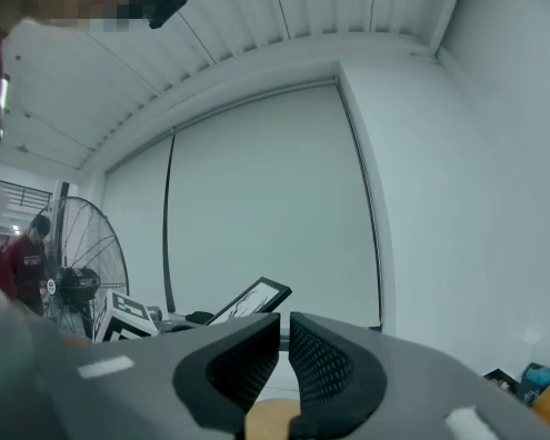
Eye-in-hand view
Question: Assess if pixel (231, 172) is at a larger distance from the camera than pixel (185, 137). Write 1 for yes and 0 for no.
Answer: 0

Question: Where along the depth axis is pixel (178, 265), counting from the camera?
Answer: 4 feet

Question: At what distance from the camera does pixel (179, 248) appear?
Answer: 5 feet

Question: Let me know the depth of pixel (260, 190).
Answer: 4 feet

